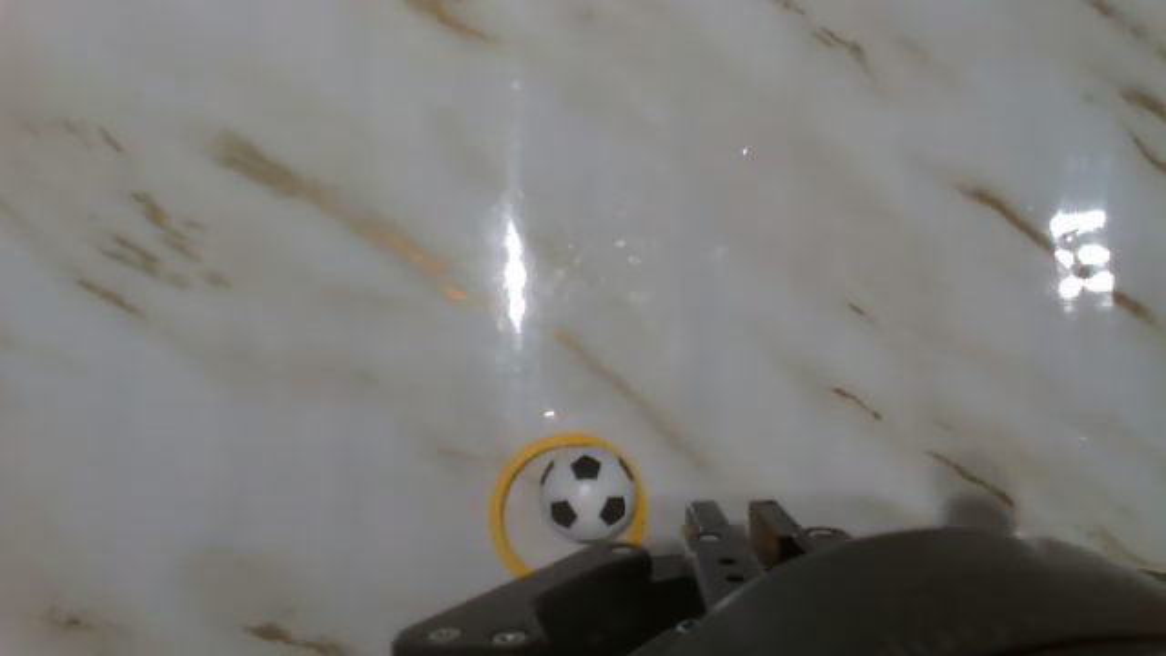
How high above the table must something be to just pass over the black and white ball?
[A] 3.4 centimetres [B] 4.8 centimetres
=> A
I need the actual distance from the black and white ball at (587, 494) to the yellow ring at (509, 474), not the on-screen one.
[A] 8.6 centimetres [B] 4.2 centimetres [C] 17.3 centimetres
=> B
